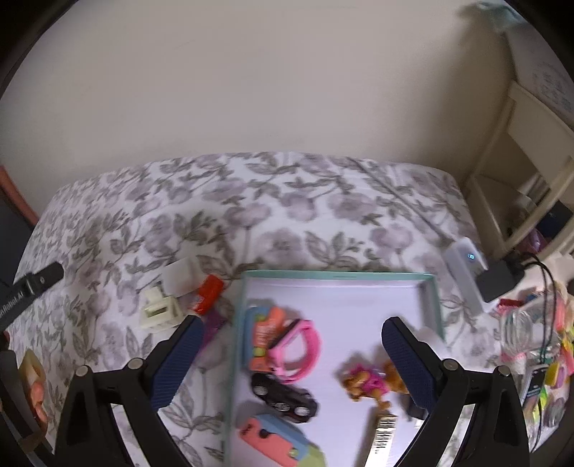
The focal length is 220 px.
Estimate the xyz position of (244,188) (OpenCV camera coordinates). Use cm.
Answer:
(-7.7, -10.7, 34.9)

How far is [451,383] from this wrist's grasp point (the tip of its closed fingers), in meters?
0.10

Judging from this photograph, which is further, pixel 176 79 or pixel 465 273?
pixel 176 79

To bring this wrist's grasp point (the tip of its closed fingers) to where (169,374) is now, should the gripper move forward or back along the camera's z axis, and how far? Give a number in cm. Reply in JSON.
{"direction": "back", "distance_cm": 6.2}

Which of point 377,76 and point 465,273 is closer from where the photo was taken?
point 465,273

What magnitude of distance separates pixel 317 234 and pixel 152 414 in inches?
10.95

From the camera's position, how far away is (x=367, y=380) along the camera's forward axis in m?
0.18

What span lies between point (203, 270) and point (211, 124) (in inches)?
11.43

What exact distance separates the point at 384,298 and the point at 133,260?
0.37 m

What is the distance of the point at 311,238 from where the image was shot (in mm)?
296

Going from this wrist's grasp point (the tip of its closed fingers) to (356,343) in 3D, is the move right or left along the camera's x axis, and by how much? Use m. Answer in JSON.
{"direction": "right", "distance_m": 0.071}

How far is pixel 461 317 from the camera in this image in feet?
0.75

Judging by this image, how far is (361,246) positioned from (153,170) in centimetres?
45.3

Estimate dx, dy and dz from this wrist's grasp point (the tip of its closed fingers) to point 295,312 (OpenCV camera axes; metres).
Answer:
(0.004, 0.031, 0.116)

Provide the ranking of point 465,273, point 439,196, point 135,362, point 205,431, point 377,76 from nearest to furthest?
point 135,362 < point 205,431 < point 465,273 < point 377,76 < point 439,196

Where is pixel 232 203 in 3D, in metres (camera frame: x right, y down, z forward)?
(-0.092, -0.078, 0.333)

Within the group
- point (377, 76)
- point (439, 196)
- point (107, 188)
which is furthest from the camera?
point (107, 188)

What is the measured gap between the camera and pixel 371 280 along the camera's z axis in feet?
0.81

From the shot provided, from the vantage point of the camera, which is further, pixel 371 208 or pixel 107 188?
pixel 107 188

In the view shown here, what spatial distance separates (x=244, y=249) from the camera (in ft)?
0.95

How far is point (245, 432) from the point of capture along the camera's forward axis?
0.16 metres

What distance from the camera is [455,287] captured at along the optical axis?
0.25 metres

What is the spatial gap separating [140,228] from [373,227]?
1.251 ft

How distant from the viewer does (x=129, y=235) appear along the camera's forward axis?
0.31 m

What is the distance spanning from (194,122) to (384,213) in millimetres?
394

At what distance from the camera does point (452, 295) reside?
244mm

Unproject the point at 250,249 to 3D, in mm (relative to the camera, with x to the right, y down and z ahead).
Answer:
(-54, -4, 291)
